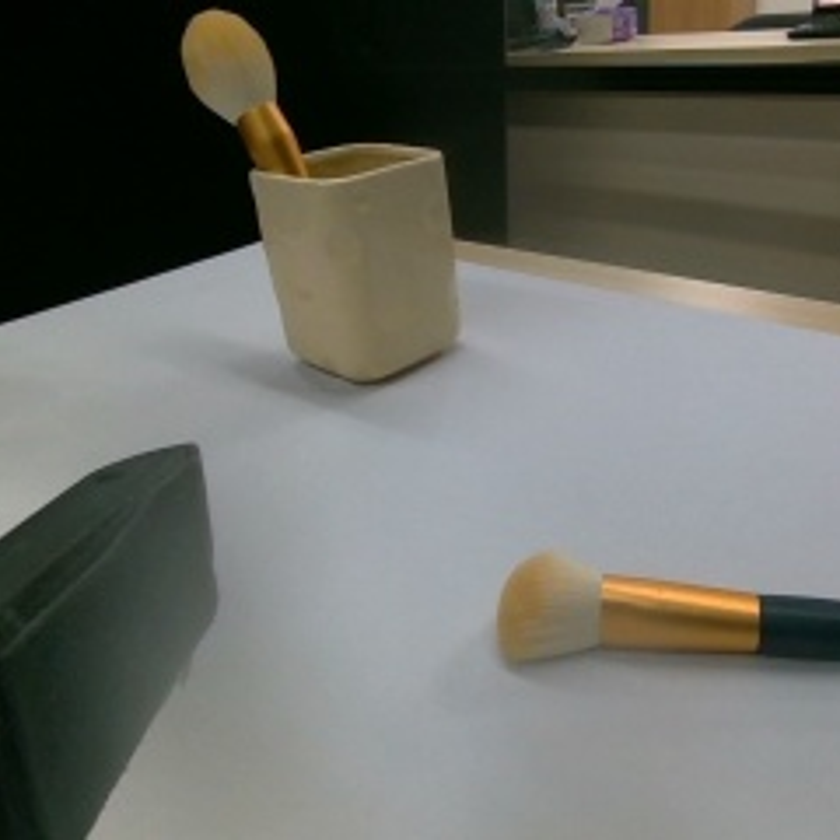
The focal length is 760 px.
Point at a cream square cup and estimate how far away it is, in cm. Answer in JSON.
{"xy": [355, 222], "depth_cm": 35.8}
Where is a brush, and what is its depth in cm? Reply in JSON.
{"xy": [575, 610], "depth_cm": 22.1}
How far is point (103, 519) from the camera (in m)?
0.07
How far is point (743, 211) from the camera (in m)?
1.50
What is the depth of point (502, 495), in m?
0.31
